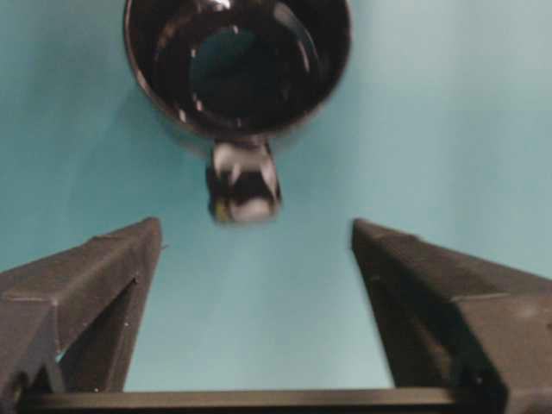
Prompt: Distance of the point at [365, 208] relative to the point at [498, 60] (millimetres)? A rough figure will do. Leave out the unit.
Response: 89

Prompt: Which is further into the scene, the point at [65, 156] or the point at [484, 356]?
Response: point at [65, 156]

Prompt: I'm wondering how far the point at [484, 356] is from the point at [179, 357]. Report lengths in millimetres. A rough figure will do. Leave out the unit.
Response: 153

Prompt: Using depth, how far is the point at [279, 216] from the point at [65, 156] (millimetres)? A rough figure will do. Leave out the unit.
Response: 90

